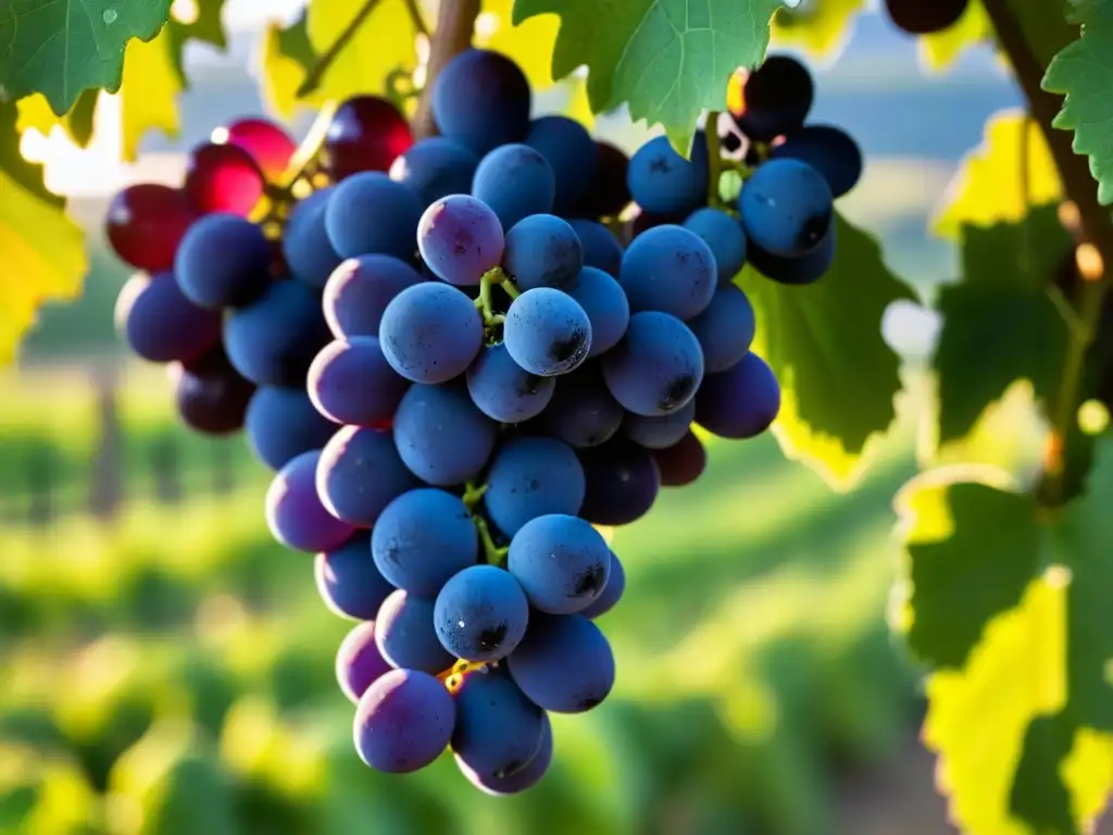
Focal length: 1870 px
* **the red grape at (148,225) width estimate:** 0.6 inches.
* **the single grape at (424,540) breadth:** 0.7 inches.
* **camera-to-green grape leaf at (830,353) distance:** 15.1 inches.
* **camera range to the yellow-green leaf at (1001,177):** 18.5 inches.
